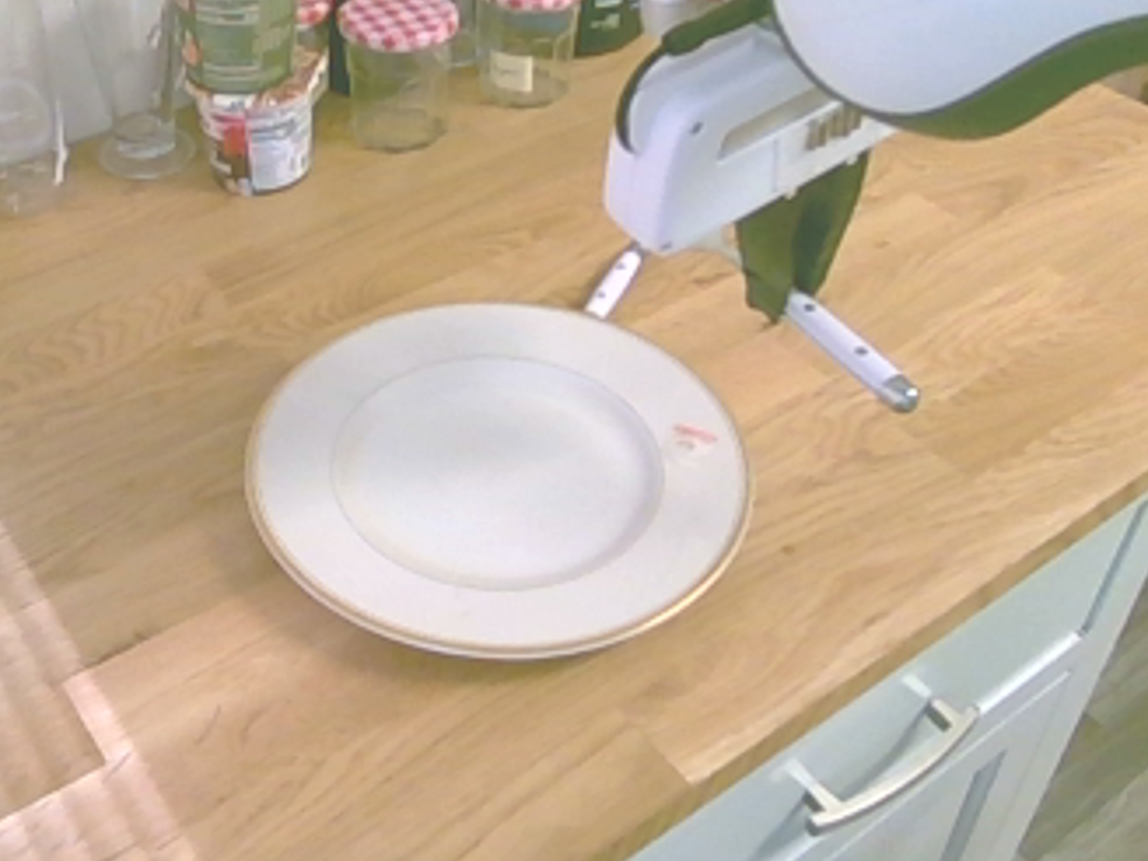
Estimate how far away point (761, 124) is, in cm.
53.0
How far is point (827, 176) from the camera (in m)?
0.592
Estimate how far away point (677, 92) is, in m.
0.504
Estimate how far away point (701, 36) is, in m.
0.498
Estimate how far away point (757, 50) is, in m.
0.514
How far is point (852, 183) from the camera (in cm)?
60.1
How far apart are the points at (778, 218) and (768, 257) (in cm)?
3.1
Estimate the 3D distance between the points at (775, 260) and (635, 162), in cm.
12.1
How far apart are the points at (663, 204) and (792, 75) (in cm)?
6.8
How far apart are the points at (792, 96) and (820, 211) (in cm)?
9.4
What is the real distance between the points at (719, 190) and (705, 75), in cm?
5.2
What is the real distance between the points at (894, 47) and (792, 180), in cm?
19.9
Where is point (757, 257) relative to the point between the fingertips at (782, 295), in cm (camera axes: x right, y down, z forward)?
-2.0, -1.8, -3.0
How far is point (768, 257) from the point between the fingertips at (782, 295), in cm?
4.7
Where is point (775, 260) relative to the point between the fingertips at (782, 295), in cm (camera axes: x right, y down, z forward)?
-1.6, -1.6, -4.4
